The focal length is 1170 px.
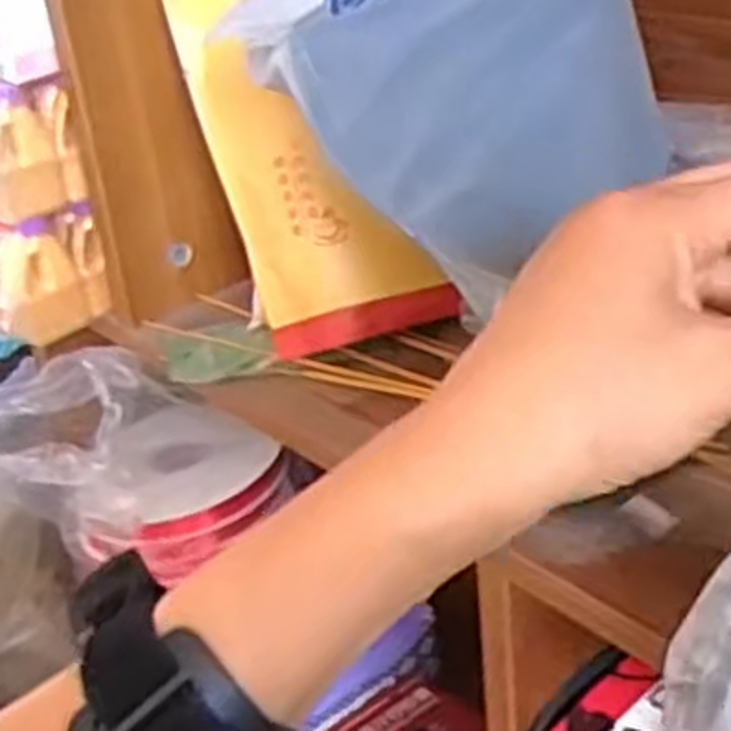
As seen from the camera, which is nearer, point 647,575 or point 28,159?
point 647,575

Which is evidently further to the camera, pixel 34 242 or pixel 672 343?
pixel 34 242

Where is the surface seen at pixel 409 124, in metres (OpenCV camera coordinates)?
(0.017, -0.093, 0.453)

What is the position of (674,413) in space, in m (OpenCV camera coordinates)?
(0.071, 0.011, 0.272)

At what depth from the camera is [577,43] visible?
0.48 metres

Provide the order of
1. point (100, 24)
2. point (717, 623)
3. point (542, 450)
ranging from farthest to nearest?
point (100, 24) → point (717, 623) → point (542, 450)

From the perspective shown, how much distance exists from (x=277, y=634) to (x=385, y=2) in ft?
0.87

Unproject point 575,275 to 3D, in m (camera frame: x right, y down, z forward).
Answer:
(0.051, -0.022, 0.286)

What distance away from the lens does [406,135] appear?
0.45m

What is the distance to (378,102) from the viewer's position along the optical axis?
44.9 centimetres

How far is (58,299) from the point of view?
2.196 ft

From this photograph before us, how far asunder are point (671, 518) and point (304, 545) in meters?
0.25

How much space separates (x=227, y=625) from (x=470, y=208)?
24.9 cm

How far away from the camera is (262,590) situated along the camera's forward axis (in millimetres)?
265

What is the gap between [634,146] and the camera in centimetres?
52.8

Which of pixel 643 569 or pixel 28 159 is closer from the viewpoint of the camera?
pixel 643 569

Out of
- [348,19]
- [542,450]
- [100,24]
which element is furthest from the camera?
[100,24]

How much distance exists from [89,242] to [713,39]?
1.171 ft

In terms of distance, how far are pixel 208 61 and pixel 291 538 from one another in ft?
1.23

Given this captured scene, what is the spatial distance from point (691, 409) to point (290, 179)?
34.7cm

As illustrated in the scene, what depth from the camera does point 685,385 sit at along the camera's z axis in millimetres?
273

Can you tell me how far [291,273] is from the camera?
1.944 ft

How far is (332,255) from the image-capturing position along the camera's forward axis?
1.919 feet
